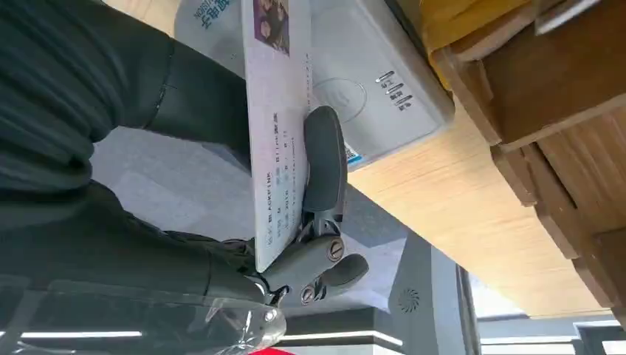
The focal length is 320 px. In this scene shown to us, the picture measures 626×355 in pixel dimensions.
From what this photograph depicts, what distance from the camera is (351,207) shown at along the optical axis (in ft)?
5.60

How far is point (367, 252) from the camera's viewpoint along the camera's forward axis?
2.15 m

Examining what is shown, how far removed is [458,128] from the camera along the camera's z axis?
20.8 cm

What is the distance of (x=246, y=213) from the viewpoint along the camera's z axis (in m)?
1.91

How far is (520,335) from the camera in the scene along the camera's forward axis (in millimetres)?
2812
